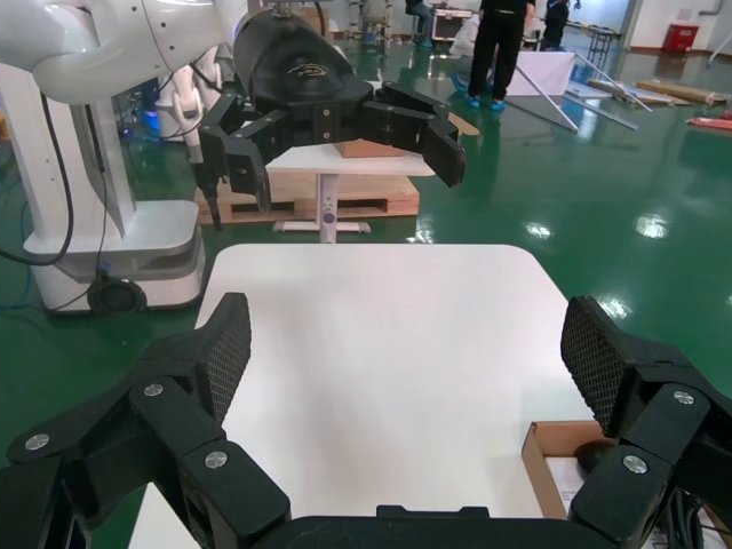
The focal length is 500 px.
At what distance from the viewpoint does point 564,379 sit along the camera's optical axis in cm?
63.1

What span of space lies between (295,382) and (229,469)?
581 mm

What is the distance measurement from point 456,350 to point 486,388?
0.248 ft

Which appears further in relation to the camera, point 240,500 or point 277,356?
point 277,356

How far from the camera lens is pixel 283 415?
601mm

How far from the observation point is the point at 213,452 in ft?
0.272

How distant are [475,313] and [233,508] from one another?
27.65 inches

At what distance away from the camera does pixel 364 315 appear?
0.759 meters

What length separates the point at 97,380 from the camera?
164.9cm

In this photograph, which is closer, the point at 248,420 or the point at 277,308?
the point at 248,420

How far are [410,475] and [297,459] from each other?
124 millimetres

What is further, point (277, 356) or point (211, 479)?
point (277, 356)

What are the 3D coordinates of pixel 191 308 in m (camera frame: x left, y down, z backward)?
(0.682, 0.133, -1.969)

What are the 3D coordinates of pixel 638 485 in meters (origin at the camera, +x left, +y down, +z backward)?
(-0.042, 0.033, -0.075)

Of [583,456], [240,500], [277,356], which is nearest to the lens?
[240,500]

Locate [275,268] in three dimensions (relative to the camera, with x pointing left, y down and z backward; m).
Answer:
(0.158, -0.011, -0.874)

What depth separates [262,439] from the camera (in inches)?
22.56

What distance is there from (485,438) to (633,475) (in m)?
0.516

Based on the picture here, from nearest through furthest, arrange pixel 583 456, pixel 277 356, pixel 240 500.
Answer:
pixel 240 500, pixel 583 456, pixel 277 356

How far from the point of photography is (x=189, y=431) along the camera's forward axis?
88 millimetres

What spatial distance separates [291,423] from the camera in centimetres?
59.2

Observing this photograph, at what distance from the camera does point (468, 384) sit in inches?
24.84

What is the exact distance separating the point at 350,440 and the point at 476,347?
22.7 cm
